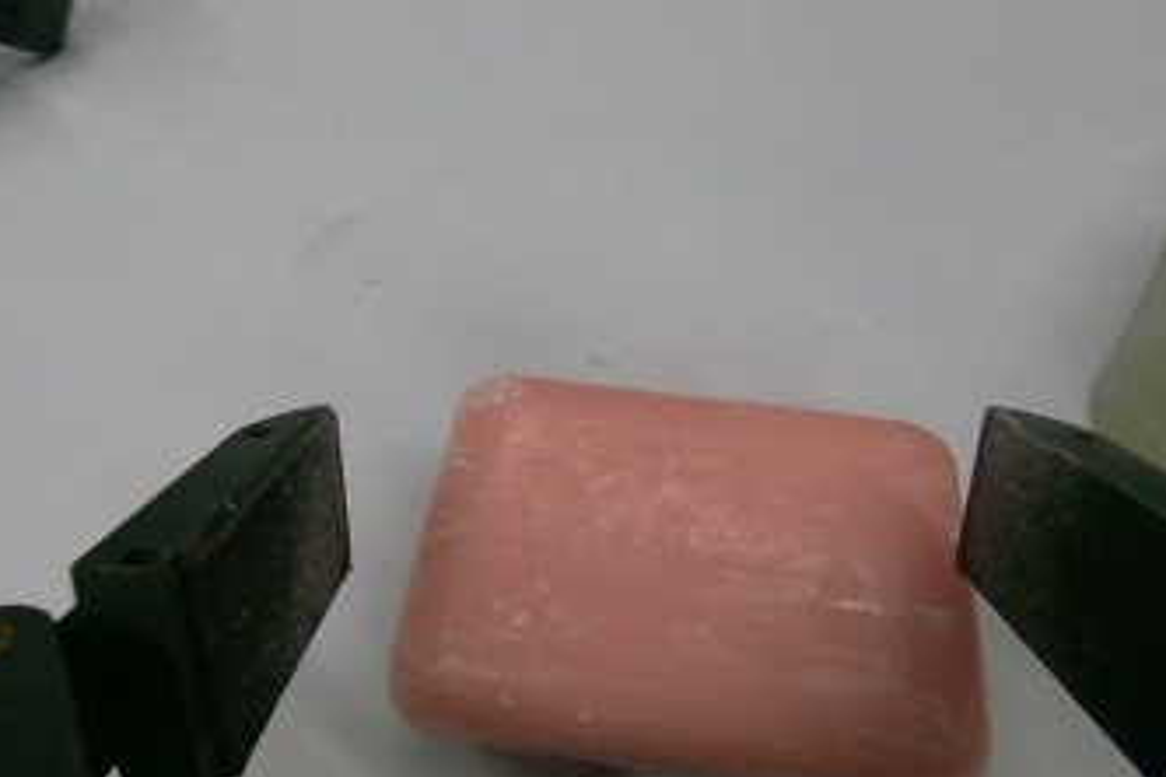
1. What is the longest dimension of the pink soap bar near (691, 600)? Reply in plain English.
Along its longest axis, the pink soap bar near (691, 600) measures 75 mm.
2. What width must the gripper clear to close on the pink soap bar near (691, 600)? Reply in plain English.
A grasp on the pink soap bar near (691, 600) requires a jaw opening of about 51 mm.
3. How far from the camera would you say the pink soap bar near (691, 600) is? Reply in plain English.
The pink soap bar near (691, 600) lies at roughly 100 mm from the camera.
